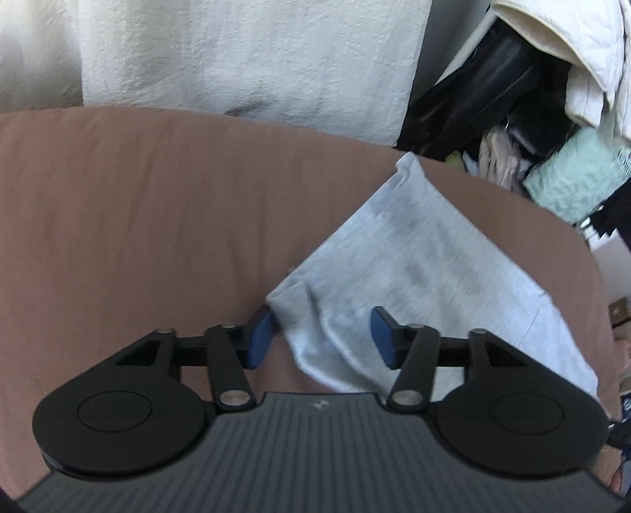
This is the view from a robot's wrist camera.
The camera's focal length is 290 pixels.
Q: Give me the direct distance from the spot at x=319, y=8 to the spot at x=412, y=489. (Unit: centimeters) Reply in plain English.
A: About 40.6 cm.
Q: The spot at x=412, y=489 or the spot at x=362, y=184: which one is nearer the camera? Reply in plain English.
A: Closer: the spot at x=412, y=489
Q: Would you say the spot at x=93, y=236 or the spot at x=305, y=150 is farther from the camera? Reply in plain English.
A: My answer is the spot at x=305, y=150.
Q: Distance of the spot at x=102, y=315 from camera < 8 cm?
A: No.
